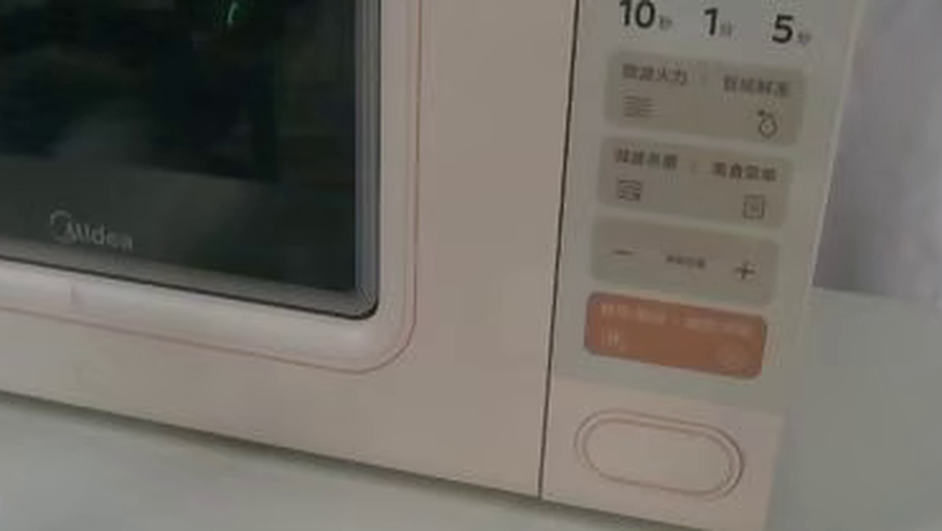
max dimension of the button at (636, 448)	6 cm
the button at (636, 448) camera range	35 cm
